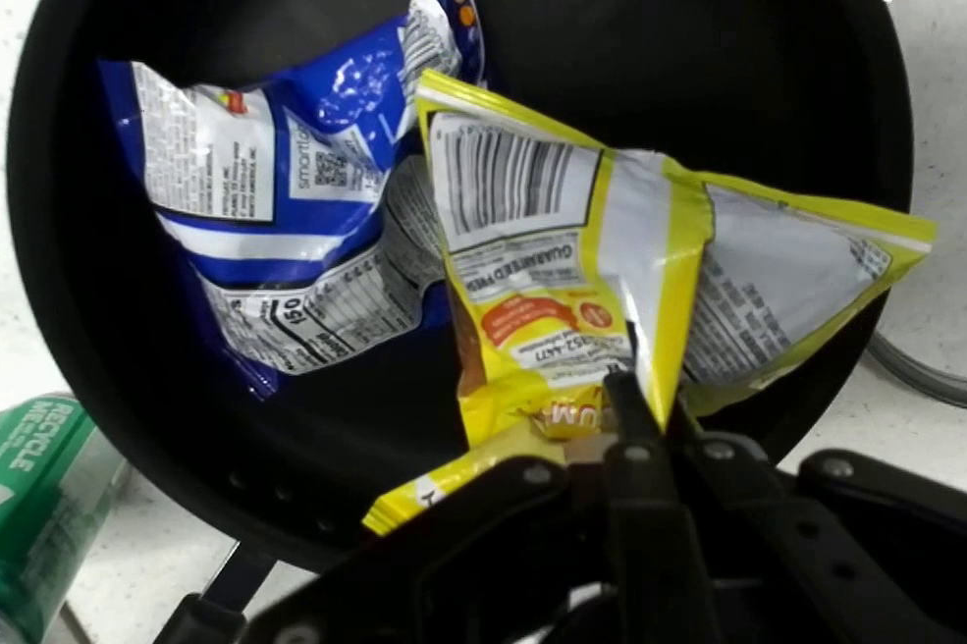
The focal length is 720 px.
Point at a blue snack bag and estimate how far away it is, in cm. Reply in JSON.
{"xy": [280, 173], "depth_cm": 21.6}
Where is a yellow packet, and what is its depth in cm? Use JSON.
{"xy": [576, 219], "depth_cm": 15.6}
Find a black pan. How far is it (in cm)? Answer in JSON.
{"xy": [751, 86], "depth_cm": 26.2}
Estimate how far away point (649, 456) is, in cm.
12.0
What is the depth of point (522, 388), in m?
0.17
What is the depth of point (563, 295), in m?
0.16
